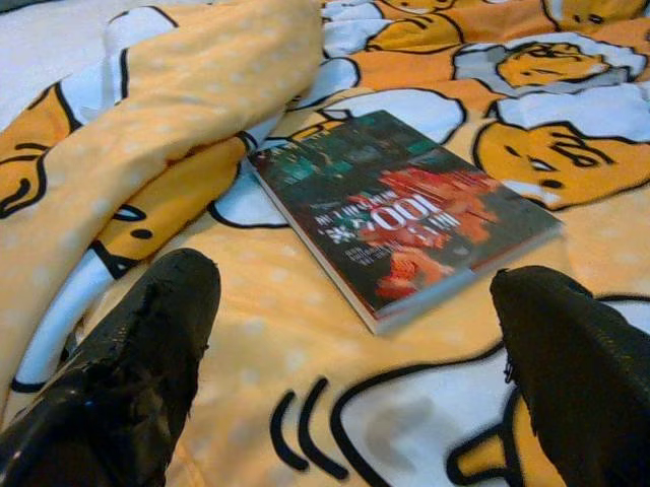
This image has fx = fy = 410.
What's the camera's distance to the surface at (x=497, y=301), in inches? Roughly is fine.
4 inches.
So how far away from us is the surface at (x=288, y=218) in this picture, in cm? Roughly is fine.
29 centimeters.
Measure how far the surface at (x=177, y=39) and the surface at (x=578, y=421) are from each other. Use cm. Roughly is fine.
42 centimeters.
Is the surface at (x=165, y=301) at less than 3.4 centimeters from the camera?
No.
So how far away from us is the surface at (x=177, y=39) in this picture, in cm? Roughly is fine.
37 centimeters.
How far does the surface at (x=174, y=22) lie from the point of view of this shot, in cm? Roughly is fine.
49 centimeters.
